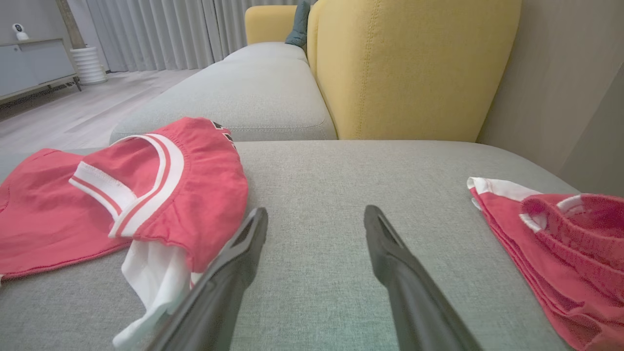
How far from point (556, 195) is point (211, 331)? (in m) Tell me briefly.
About 0.298 m apart.
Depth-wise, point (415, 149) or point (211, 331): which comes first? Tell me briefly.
The closer one is point (211, 331).
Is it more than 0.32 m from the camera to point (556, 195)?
No
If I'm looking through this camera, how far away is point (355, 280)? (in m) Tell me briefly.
About 0.177 m.
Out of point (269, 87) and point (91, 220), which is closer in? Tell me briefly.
The closer one is point (91, 220).
